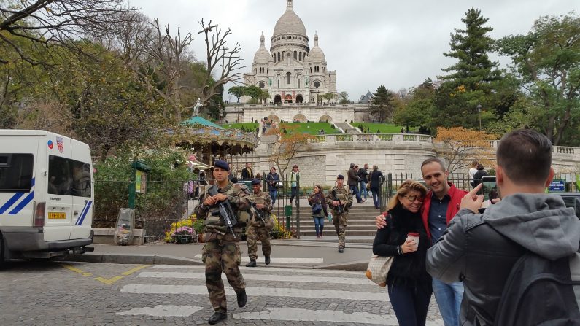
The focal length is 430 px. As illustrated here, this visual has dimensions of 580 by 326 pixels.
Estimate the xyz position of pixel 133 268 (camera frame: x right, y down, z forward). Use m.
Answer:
(-3.12, 2.12, 8.54)

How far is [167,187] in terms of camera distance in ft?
43.9

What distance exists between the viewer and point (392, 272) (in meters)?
3.62

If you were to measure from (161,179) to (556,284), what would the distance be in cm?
1388

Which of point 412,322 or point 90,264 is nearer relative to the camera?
point 412,322

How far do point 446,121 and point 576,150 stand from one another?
12.1 m

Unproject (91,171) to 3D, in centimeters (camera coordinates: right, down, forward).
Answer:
(-451, 18, 970)

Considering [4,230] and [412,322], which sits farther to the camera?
[4,230]

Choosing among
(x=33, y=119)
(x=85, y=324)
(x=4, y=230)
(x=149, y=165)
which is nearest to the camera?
(x=85, y=324)

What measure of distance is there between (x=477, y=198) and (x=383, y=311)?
3.50 metres

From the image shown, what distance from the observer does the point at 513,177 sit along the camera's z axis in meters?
1.99

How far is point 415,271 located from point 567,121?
159ft

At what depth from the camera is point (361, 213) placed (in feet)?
55.2

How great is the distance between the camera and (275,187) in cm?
1773

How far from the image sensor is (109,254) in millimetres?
9586

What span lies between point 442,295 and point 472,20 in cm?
5511

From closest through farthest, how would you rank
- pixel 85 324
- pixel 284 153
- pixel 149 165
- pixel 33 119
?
pixel 85 324 → pixel 149 165 → pixel 33 119 → pixel 284 153

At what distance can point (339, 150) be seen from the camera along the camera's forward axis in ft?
117

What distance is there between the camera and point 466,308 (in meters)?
2.09

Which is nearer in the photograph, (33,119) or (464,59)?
(33,119)

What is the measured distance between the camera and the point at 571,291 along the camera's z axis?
1.74 meters

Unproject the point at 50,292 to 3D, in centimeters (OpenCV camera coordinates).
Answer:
(-354, 192, 631)

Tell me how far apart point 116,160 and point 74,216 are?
5913mm
